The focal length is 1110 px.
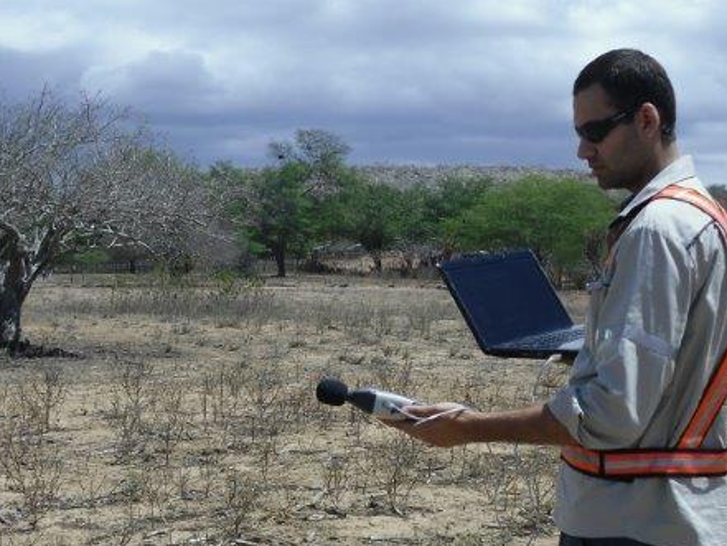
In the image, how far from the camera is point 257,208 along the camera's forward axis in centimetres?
4990

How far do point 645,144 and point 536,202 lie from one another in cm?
4212

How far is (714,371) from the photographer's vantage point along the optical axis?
6.86 ft

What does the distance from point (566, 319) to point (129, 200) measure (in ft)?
39.8

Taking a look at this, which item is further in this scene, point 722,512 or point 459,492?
point 459,492

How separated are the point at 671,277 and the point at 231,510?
435 centimetres

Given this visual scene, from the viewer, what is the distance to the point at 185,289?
24.2 meters

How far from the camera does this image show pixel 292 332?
58.4ft

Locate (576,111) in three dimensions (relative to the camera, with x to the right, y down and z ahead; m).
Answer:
(0.42, -0.32, 2.22)

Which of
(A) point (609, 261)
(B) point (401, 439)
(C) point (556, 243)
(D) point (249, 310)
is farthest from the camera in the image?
(C) point (556, 243)

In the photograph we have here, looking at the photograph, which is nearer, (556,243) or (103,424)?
(103,424)

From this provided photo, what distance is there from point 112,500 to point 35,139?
8381 millimetres

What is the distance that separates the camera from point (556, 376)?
13.7 metres

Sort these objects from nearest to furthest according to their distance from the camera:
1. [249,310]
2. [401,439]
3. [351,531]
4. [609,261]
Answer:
[609,261] → [351,531] → [401,439] → [249,310]

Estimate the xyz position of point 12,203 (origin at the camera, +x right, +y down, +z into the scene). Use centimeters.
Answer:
(-429, -84, 1347)

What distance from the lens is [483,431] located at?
2.10 m

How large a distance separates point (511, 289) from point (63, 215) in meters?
12.0

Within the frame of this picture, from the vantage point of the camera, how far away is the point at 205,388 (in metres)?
10.2

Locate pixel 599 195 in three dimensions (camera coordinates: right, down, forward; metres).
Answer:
(9.55, -3.12, 45.50)

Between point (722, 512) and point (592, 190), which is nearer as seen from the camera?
point (722, 512)

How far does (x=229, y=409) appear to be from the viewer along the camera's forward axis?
9395 millimetres

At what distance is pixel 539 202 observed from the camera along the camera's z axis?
143ft

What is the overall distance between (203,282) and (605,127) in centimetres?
2470
